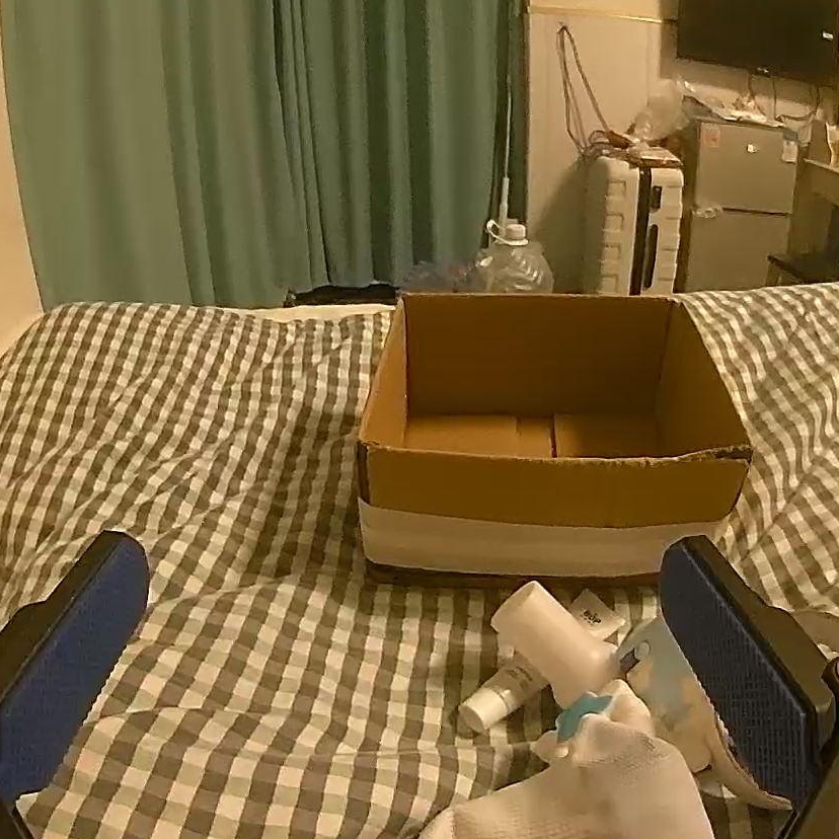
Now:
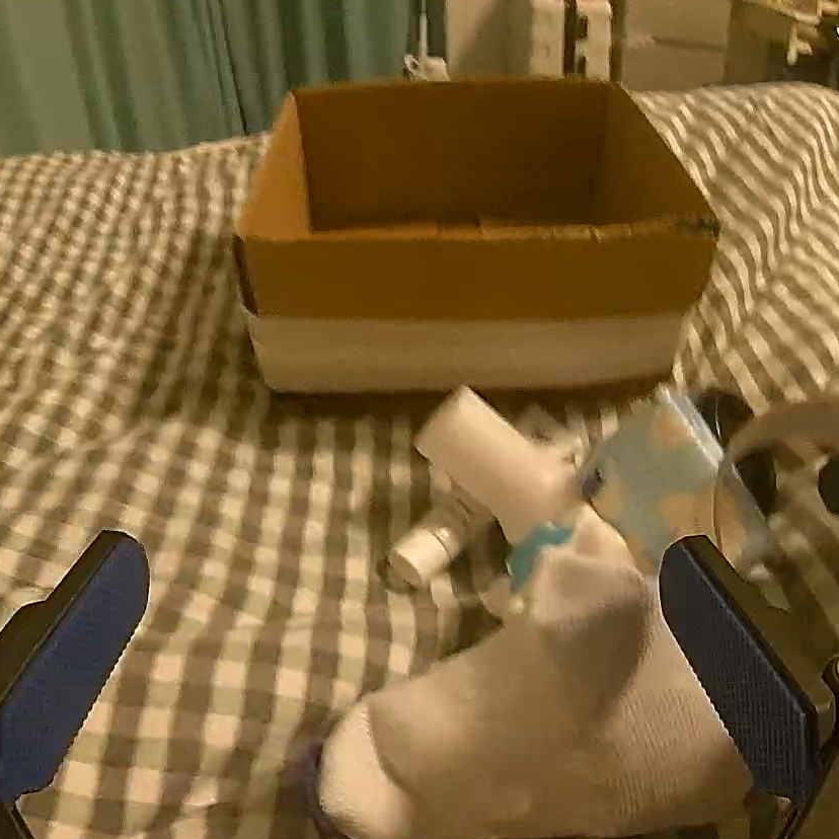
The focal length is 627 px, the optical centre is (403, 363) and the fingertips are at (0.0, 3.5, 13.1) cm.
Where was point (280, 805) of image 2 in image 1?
out of view
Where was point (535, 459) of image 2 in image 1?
[585, 640]
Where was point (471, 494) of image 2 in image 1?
[530, 663]
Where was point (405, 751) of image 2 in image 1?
out of view
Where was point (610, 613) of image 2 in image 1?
[628, 757]
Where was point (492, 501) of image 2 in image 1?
[547, 670]
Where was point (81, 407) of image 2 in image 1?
[204, 559]
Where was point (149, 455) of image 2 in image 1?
[267, 610]
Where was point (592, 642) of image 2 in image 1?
[614, 775]
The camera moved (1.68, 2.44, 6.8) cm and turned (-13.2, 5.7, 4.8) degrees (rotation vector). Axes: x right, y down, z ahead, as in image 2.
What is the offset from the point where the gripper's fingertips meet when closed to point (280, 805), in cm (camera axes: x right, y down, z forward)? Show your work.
Match in image 1: out of view, so can't triangulate
Depth by eye ≈ 13.6 cm
Right of the camera ≈ -3.3 cm
Down from the camera ≈ 11.9 cm
From the fingertips = (right, down, depth) - fingertips = (-3.3, 11.9, 13.6) - (0.0, 3.5, 13.1) = (-3.3, 8.4, 0.5) cm
Would closing now pinch that exact spot? no
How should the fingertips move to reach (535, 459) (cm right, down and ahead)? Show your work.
Match in image 1: (585, 640)
Lens distortion: too large to triangulate
Depth by eye ≈ 25.2 cm
Right of the camera ≈ 5.4 cm
Down from the camera ≈ 4.0 cm
From the fingertips = (right, down, depth) - fingertips = (5.4, 4.0, 25.2) - (0.0, 3.5, 13.1) = (5.4, 0.5, 12.1) cm
Would closing now pinch that exact spot? no
